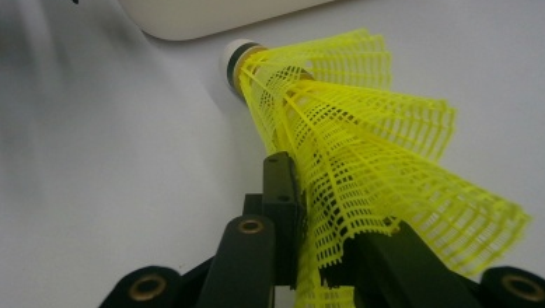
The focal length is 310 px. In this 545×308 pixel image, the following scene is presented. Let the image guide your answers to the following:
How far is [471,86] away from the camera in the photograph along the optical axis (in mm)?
178

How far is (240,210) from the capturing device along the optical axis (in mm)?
128

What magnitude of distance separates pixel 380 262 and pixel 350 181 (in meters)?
0.025

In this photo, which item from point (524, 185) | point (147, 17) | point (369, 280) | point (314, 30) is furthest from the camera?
point (314, 30)

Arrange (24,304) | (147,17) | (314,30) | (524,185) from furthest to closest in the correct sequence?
(314,30)
(147,17)
(524,185)
(24,304)

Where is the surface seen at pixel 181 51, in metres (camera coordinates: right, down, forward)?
(-0.055, -0.062, 0.184)

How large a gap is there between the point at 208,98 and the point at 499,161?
0.495 feet

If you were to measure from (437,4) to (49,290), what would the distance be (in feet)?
0.936

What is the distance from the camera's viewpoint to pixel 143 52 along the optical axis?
182mm

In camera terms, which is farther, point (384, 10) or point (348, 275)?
point (384, 10)

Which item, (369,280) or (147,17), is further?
(147,17)

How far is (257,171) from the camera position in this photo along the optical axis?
5.50 inches

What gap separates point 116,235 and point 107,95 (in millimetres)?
80

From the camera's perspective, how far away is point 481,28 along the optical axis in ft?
0.697

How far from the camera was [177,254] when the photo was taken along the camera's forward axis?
11.7 centimetres

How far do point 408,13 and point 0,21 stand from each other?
270 millimetres

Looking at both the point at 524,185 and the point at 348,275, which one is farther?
the point at 524,185

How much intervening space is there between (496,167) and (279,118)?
0.115 meters

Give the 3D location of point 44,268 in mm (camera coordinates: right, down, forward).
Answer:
(-85, 42, 112)

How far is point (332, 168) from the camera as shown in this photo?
8.4 centimetres

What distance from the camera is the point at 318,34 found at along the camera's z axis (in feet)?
0.658

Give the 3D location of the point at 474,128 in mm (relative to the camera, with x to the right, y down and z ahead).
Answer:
(107, -14, 160)

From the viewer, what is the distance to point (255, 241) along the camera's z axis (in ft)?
0.212
